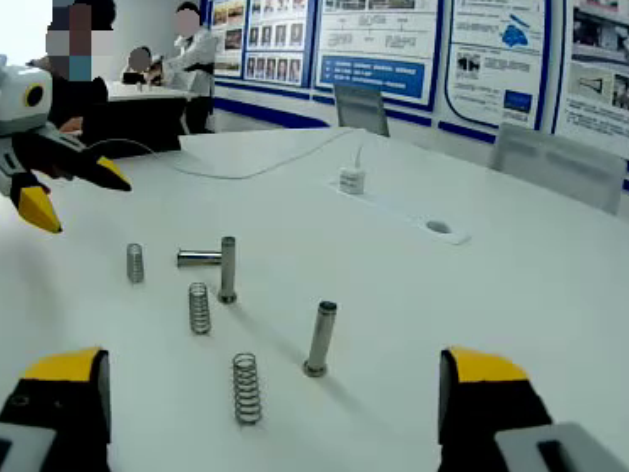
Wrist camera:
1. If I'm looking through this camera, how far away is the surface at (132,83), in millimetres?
Somewhere near 2863 millimetres.
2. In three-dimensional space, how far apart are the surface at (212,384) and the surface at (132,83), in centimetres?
Just about 348.7 centimetres.
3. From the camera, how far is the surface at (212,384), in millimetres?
Depth: 212 millimetres.
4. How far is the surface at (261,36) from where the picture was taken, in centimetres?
It's roughly 321.4 centimetres from the lens.
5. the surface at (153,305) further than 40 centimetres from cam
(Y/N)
N
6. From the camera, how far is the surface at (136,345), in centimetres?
Looks like 22.6 centimetres.
